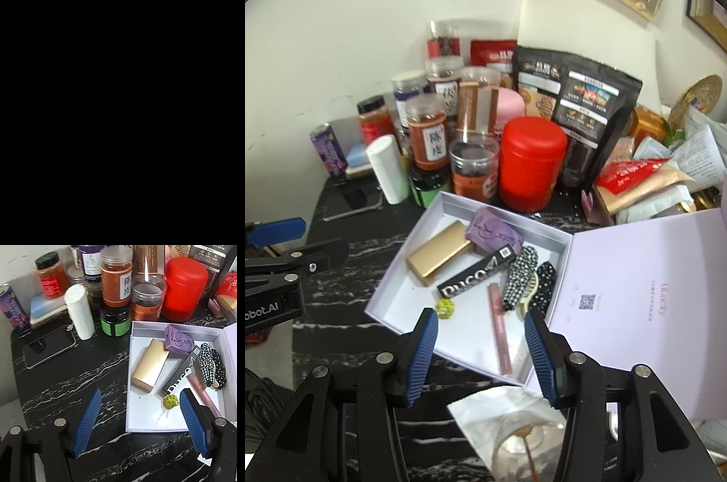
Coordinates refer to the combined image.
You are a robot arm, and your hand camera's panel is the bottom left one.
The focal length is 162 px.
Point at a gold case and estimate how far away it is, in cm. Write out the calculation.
Position in the image: (151, 366)
Endpoints: (139, 387), (163, 343)
Size in the image = sqrt((163 - 139)^2 + (387 - 343)^2) = 50 px
True size ≈ 10.4 cm
Distance from the camera = focal length * true size / size in the image = 162 * 10.4 / 50 = 33.7 cm
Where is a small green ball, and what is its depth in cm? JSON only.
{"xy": [171, 401], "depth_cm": 29.5}
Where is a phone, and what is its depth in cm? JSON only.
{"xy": [48, 349], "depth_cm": 35.6}
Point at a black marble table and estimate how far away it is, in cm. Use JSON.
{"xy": [65, 380], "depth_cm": 32.7}
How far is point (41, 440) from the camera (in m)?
0.061
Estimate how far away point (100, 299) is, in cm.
34.5
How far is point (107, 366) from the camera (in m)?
0.353
